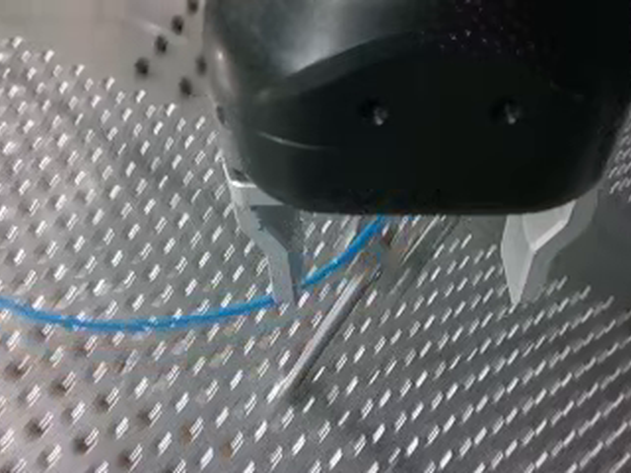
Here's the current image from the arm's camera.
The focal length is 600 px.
<question>How much distance separates the camera from the post at <330, 326>, in millimeters?</question>
<answer>265</answer>
<question>Kindly provide the distance between the surface at <87, 263> and the post at <330, 326>. Give it in millimeters.</question>
<answer>136</answer>
<question>what is distance of the surface at <87, 263> to the camera
Give it in millimeters.</question>
<answer>317</answer>
<question>How far away does the surface at <4, 381> sit from the point where this was shot, in millimeters?</question>
<answer>271</answer>
<question>Say whether the surface at <42, 336> sits closer to the lens than the surface at <385, 310> does. True or false?</question>
<answer>true</answer>
